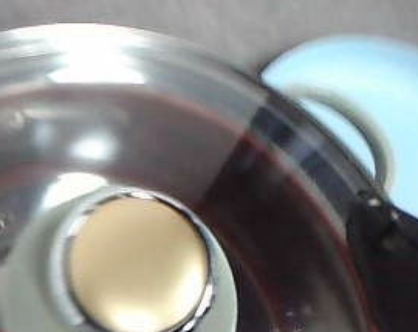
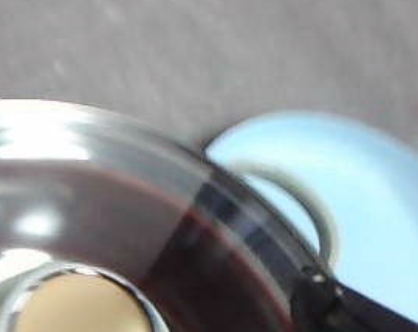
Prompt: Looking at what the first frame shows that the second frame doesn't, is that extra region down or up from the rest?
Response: down

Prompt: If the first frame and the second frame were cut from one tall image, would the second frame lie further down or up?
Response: up

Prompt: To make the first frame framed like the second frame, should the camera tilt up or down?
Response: up

